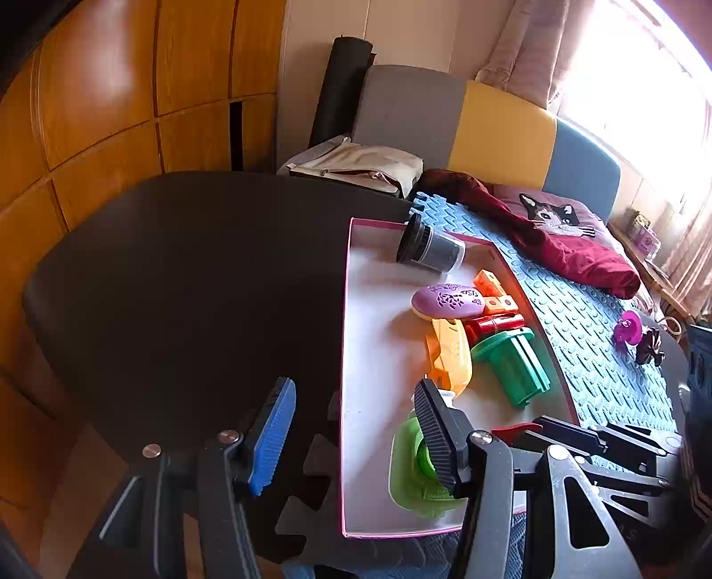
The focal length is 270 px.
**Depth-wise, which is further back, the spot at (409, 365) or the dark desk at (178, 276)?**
The dark desk at (178, 276)

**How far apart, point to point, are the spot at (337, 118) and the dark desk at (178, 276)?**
Around 0.971 meters

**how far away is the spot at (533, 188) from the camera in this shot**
Around 0.774 meters

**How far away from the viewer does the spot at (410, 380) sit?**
Around 0.198 meters

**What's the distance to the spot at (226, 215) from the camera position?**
Around 0.369 meters

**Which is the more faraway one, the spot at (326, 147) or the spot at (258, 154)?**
The spot at (258, 154)

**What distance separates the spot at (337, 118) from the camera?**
Around 0.892 meters

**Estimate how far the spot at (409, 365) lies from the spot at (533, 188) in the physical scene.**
Around 0.975 meters

